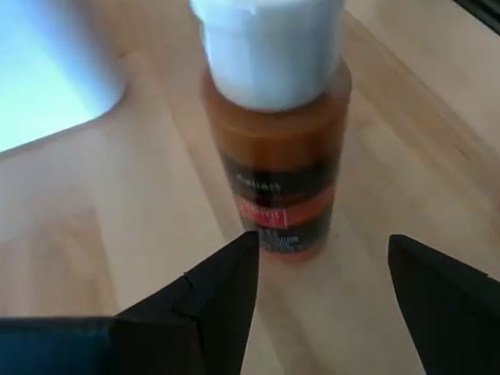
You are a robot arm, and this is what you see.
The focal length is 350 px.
**Question:** Q: how far are the fingertips from the brown paint bottle at column 275, row 152 in mm?
**Answer:** 49

